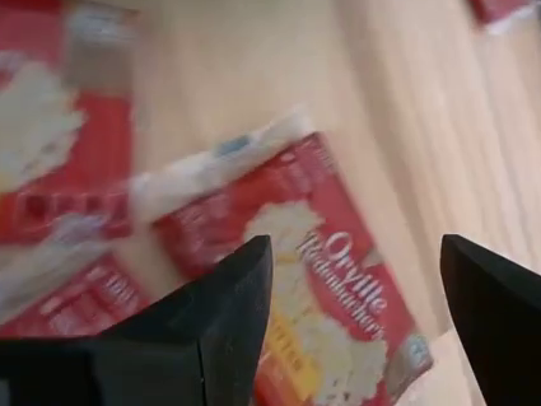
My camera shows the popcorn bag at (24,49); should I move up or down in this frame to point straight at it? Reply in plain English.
In the picture, up.

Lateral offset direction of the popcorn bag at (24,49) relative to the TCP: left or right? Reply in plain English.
left

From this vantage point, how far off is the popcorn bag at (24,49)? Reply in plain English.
It's about 16.9 centimetres away.

